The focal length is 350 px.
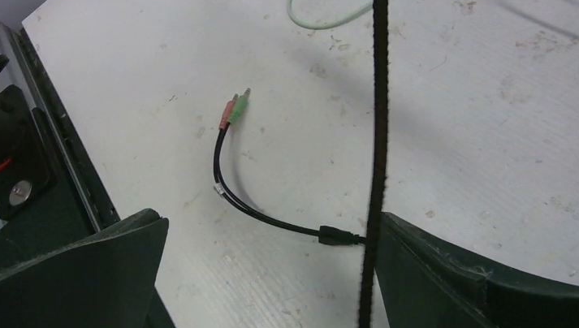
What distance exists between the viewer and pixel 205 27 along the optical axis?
40.0cm

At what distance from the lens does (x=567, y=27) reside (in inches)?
10.82

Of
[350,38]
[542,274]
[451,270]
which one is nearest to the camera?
[451,270]

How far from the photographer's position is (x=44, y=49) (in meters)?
0.48

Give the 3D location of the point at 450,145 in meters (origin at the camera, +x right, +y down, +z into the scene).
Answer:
(0.116, -0.013, 0.261)

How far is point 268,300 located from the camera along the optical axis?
24.9 cm

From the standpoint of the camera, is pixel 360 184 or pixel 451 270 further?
pixel 360 184

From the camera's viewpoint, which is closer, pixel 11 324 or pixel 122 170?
pixel 11 324

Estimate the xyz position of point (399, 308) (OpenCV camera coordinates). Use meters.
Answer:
(0.037, 0.049, 0.119)

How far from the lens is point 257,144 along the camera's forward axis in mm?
309

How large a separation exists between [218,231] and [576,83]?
0.28 m

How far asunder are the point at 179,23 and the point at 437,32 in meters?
0.28

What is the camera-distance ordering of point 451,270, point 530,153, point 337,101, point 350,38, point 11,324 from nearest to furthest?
point 11,324 < point 451,270 < point 530,153 < point 337,101 < point 350,38

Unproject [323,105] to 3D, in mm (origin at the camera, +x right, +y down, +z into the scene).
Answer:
(29, -50, 307)

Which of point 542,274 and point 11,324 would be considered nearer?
point 11,324

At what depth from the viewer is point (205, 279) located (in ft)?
0.88

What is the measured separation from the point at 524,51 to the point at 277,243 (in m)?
0.24

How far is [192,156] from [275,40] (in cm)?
14.3

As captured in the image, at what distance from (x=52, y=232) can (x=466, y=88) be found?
392 mm

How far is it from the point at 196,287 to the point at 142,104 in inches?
8.33

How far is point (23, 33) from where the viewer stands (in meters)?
0.53

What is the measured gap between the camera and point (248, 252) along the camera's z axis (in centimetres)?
26.9

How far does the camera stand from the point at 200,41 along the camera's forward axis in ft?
1.28
